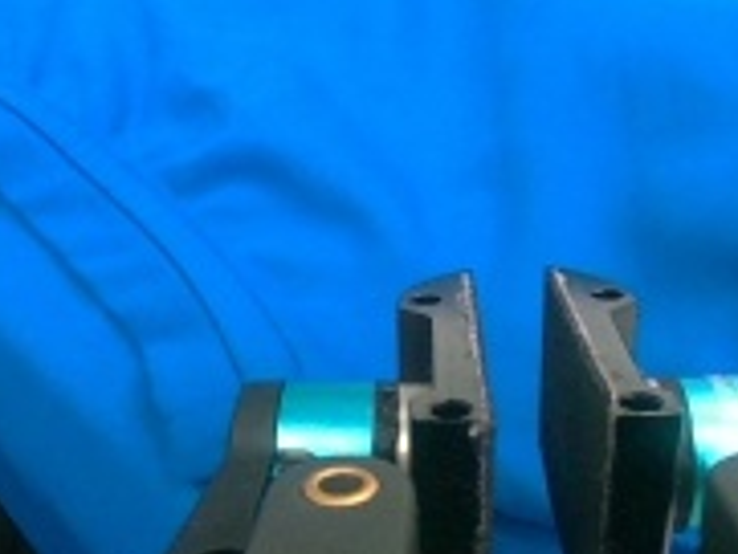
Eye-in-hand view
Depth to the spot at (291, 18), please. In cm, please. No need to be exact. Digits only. 21
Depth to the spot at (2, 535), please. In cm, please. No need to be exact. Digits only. 36
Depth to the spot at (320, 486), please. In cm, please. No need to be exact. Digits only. 7
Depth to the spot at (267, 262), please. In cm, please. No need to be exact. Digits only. 18
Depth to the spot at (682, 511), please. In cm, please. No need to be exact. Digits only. 8
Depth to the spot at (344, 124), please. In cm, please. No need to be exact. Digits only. 19
